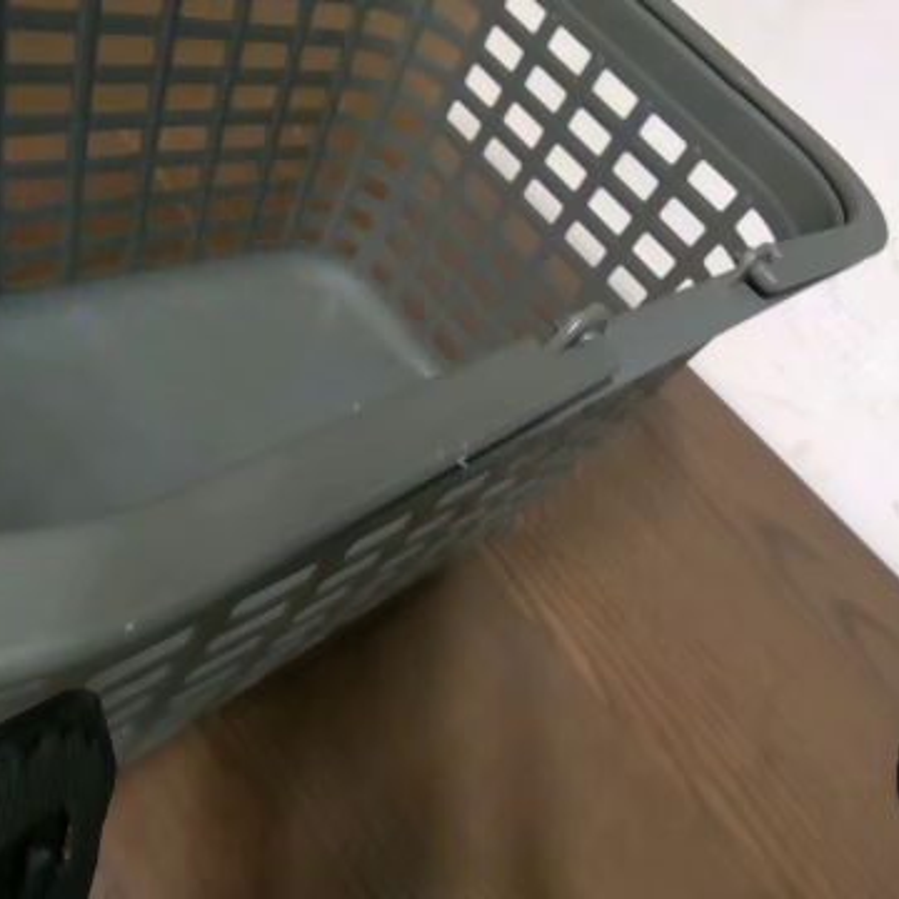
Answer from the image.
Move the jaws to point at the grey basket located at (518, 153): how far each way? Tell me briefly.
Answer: 0.4 cm right and 2.4 cm up, then it's aligned.
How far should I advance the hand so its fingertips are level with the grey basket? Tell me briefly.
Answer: 39.5 cm ahead.
